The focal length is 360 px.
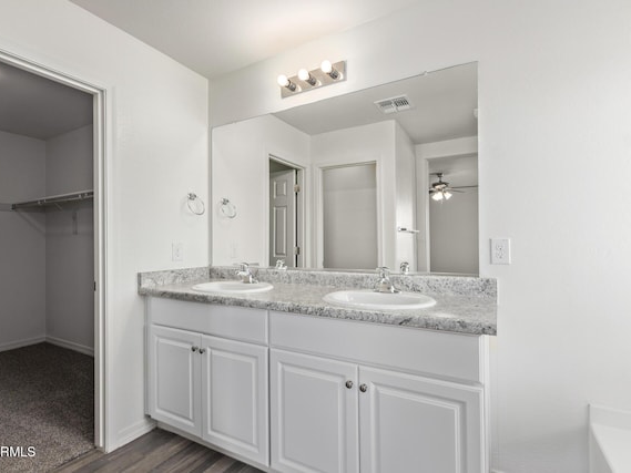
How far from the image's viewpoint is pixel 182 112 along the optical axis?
241 cm

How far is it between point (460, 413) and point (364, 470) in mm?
471

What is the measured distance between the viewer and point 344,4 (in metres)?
1.82

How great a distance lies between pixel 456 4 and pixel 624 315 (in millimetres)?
1563

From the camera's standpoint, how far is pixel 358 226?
2.08 meters

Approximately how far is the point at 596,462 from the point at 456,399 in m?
0.69

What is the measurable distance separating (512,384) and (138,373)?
200cm

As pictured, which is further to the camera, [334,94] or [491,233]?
[334,94]

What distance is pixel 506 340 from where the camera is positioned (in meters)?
1.63

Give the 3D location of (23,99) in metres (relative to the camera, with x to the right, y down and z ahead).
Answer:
(-2.39, -1.12, 2.89)

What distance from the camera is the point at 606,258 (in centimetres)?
145

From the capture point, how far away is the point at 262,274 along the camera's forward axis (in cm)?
241

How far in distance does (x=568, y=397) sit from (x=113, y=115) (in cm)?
261

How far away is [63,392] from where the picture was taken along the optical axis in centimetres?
264

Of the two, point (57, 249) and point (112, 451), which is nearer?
point (112, 451)

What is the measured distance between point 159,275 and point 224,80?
1.43 metres

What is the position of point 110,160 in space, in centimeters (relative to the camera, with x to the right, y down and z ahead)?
(-113, -42, 196)

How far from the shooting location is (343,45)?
2.04 m

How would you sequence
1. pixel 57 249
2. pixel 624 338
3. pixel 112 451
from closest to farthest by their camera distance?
pixel 624 338
pixel 112 451
pixel 57 249

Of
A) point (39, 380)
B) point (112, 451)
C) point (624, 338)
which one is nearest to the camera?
point (624, 338)

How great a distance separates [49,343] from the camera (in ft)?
13.0

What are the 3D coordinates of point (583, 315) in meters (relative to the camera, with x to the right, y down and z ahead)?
(1.11, 0.33, 1.49)
